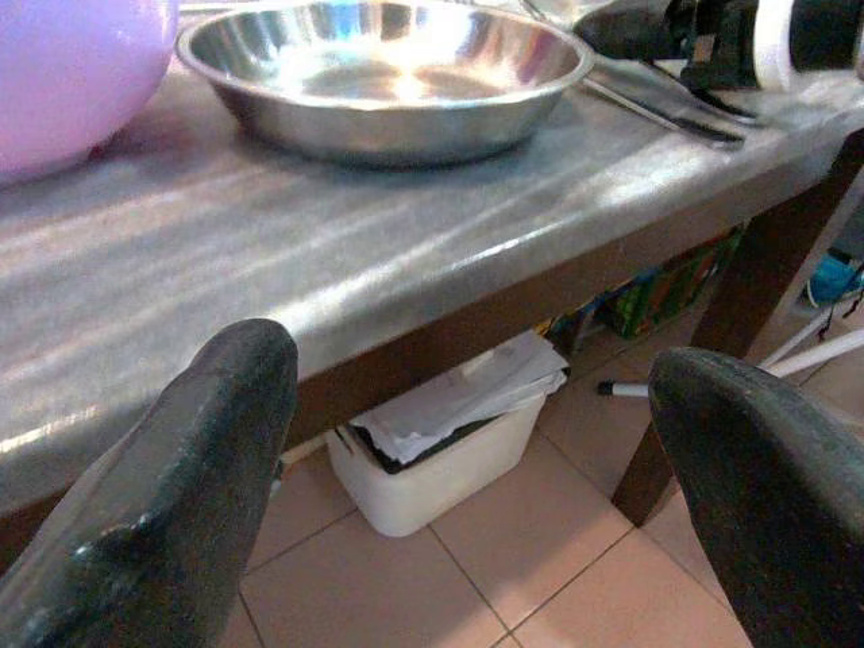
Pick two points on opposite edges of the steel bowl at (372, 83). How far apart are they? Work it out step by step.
Real size ≈ 12.5 cm
Edge pixels: (211, 83), (574, 83)
Size in pixels = 574 - 211 = 363 px
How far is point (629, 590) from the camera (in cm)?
80.9
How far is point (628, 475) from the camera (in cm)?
85.4
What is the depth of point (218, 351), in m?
0.082
